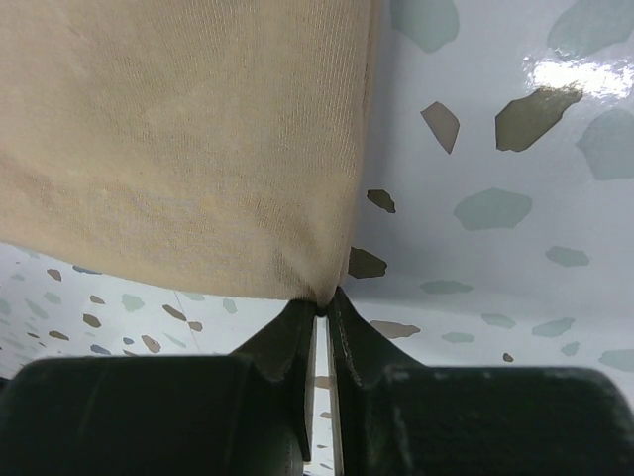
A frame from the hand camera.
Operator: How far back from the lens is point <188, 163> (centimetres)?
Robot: It's about 10.8 centimetres away.
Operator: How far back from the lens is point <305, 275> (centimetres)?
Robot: It's about 12.2 centimetres away.
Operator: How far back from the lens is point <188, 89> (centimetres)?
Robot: It's about 9.4 centimetres away.
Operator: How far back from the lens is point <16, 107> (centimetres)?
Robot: It's about 10.5 centimetres away.
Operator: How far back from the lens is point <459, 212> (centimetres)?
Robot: It's about 11.1 centimetres away.
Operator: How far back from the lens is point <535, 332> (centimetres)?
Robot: It's about 13.6 centimetres away.
